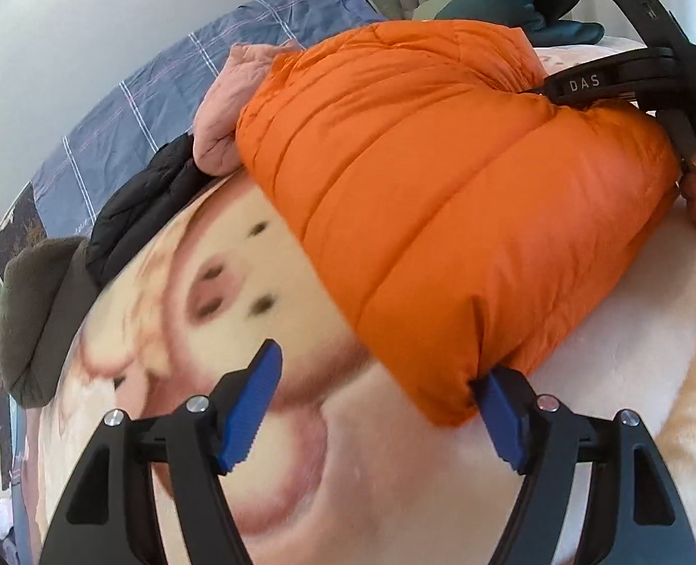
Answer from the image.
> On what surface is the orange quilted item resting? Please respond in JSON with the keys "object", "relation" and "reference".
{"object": "orange quilted item", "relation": "on", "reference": "blanket with a cartoon animal print"}
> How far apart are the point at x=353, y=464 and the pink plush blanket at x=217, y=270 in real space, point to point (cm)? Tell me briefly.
About 18.5 centimeters, straight-line.
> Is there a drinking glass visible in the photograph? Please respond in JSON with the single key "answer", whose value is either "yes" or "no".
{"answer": "no"}
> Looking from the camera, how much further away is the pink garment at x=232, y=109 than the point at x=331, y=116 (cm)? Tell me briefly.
By about 17.3 centimeters.
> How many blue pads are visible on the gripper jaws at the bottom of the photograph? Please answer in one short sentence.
There are two blue pads visible on the gripper jaws.
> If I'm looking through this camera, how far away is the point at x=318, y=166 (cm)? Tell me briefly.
About 14.9 centimeters from the camera.
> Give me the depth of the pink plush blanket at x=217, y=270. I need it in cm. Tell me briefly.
Close to 23.6 centimeters.
